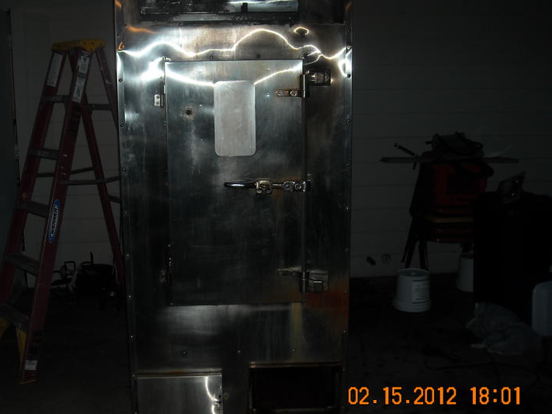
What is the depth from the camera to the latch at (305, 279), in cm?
285.0
